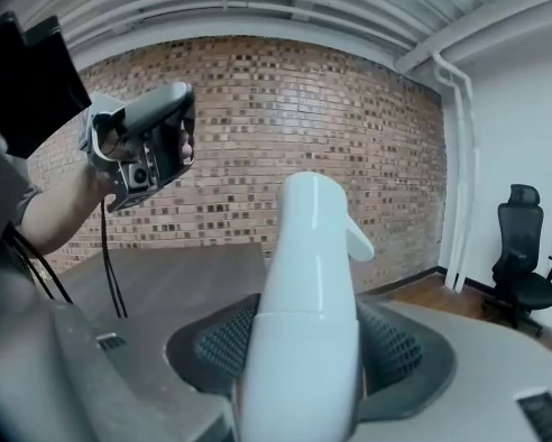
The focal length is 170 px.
Input: farther from camera: the tall white bottle near <303, 298> or the spot at pixel <229, 184>?
A. the spot at pixel <229, 184>
B. the tall white bottle near <303, 298>
Output: A
Input: Measured from the camera, is the spot at pixel <423, 298> farther than the spot at pixel <202, 314>?
A. No
B. Yes
Output: B
Input: How far is the spot at pixel <432, 160> from me, looking through this camera?
A. 131.4 centimeters
B. 64.9 centimeters
C. 187.0 centimeters
D. 92.3 centimeters
Output: A
Input: The spot at pixel <275, 72> — depth?
A. 53.0 centimeters
B. 199.7 centimeters
C. 102.8 centimeters
D. 387.9 centimeters
Output: C
Input: Depth of the spot at pixel <237, 230> from the viewer?
A. 122.4 centimeters
B. 63.1 centimeters
Output: A
Input: How far is the tall white bottle near <303, 298> to the spot at pixel <237, 230>?
A. 196.0 centimeters
B. 117.4 centimeters
Output: B
